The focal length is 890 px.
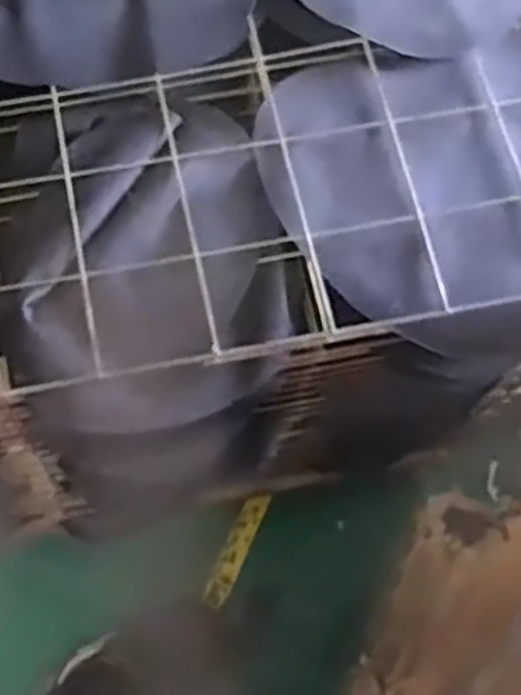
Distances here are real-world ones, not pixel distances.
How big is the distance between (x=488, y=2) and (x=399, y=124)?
0.560ft

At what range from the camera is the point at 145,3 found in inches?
33.69

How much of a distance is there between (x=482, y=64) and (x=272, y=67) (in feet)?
0.662

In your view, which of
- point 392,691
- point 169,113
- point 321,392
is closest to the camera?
point 169,113

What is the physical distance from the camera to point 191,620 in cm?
143.0

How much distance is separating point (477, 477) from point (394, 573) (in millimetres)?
262

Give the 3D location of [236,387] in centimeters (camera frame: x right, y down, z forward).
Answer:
(-2.3, 3.5, 79.8)

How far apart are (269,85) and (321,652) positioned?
0.921 metres

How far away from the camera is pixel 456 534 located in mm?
1531

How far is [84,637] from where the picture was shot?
137.4cm

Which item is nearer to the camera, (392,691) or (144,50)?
(144,50)

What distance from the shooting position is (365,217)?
0.815 m

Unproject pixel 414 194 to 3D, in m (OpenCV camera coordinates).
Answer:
(0.137, -0.139, 0.816)

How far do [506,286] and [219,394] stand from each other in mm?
277

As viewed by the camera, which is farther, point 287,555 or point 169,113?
point 287,555

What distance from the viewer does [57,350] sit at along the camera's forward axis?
75.1 centimetres

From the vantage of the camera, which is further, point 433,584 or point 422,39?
point 433,584

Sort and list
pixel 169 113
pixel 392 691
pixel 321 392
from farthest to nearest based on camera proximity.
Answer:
pixel 392 691 > pixel 321 392 > pixel 169 113

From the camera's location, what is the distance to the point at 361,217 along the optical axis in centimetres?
81.5

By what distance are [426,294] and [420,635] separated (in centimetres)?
86.3

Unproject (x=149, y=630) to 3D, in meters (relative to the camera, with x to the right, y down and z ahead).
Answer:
(-0.177, 0.446, 1.412)

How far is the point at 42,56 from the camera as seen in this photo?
828 mm

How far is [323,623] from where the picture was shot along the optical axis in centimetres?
142.6
